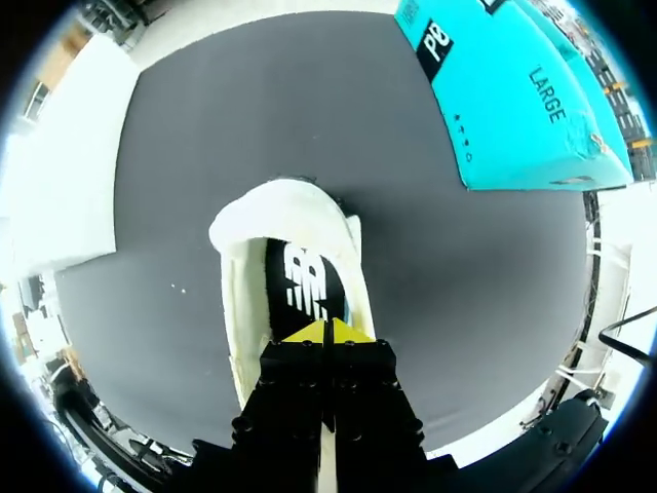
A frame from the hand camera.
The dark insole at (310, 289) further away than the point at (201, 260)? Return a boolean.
false

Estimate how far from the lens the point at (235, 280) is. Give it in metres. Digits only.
0.10

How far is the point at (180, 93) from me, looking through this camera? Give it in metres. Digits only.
0.17

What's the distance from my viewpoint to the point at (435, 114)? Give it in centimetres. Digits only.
18

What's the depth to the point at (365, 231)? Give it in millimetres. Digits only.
183

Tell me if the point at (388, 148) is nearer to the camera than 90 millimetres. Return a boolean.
false

